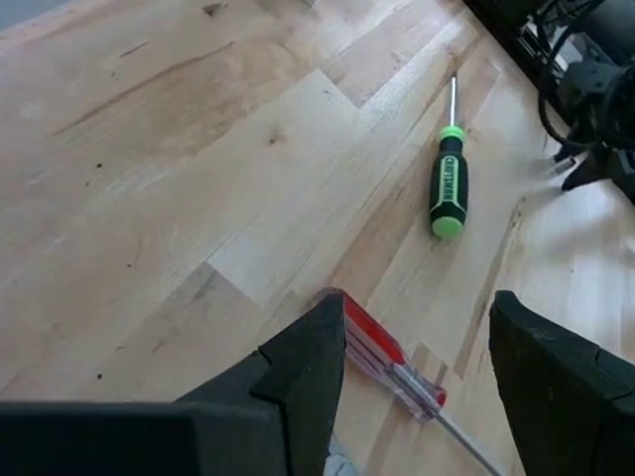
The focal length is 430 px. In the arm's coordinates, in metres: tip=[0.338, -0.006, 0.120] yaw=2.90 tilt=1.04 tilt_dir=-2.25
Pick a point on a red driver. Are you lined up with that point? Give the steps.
Red driver: at (392, 364)
Where the gripper would land if it went straight down: (238, 400)
Offset right in the picture ~ 0.075 m
Offset up in the picture ~ 0.025 m
Picture right, in the arm's axes = (cos(yaw), sin(yaw)) = (cos(2.90), sin(2.90)) = (-0.971, 0.239)
Picture up, in the arm's axes = (-sin(yaw), cos(yaw)) = (-0.239, -0.971)
Move = offset right * picture right + offset up * picture up = 0.075 * (-0.971, 0.239) + 0.025 * (-0.239, -0.971) = (-0.079, -0.006) m
Target = tip + move = (0.338, -0.006) + (-0.079, -0.006) = (0.259, -0.012) m
Distance to move = sqrt((-0.079)**2 + (-0.006)**2) = 0.079 m
Lined up (within 0.02 m)? 0.079 >= 0.02, so no
